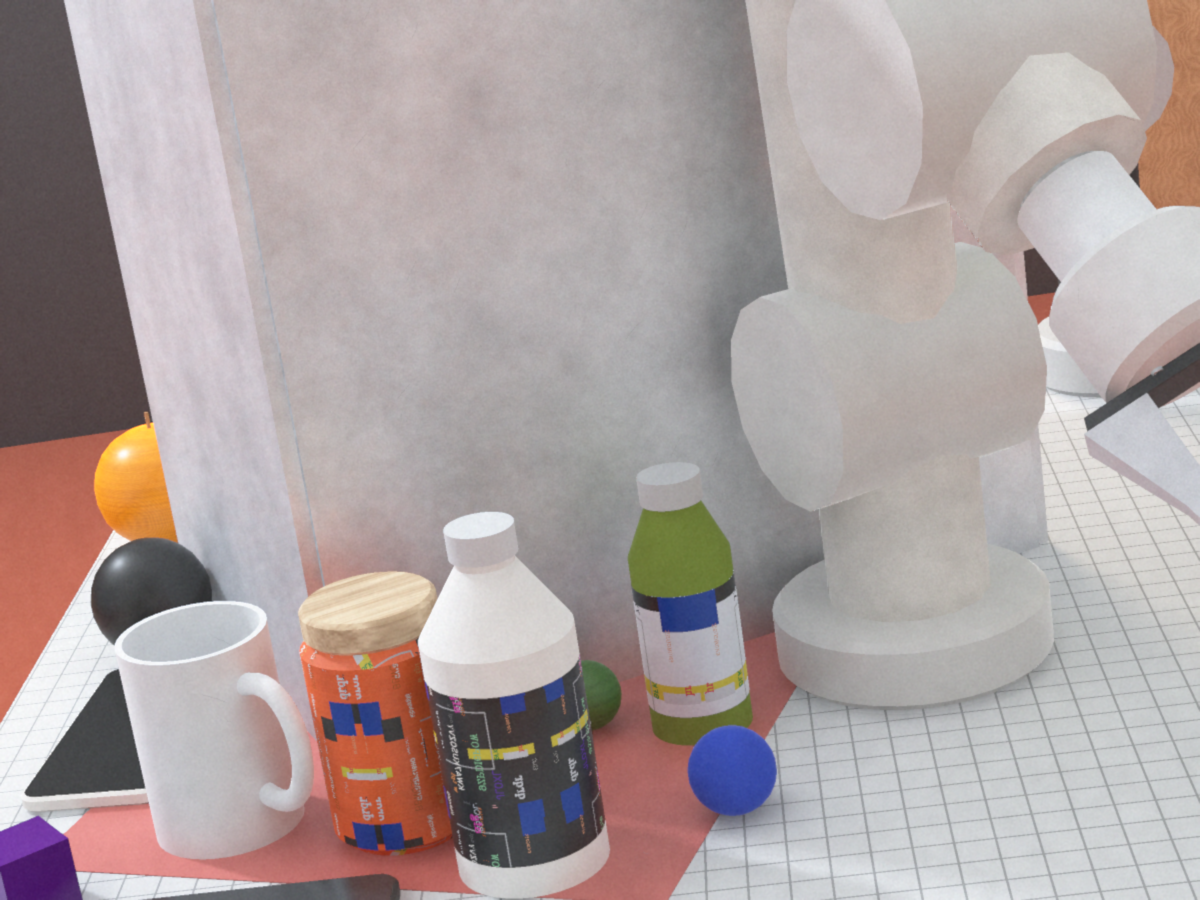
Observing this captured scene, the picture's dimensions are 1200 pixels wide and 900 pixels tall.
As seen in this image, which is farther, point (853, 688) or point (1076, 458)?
point (1076, 458)

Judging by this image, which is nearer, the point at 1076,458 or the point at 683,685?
the point at 683,685

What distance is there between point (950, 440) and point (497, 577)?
0.819ft

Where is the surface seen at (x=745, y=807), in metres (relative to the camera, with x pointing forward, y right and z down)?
(1.083, 0.064, 0.158)

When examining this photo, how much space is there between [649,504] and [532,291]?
4.73 inches

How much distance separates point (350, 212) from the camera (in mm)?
1129

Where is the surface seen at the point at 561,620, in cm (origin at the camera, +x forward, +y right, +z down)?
(103.8, -1.6, 7.2)

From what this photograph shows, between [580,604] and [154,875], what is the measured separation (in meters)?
0.250

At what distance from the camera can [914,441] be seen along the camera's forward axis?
44.98 inches

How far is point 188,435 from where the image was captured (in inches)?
52.17

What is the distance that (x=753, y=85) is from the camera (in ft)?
3.934

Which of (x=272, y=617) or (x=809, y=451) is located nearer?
(x=809, y=451)

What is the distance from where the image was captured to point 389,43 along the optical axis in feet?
3.664

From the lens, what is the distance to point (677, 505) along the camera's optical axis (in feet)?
3.739

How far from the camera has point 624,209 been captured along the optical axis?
1.186 m

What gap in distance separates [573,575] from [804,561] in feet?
0.432

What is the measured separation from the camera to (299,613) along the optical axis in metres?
1.092
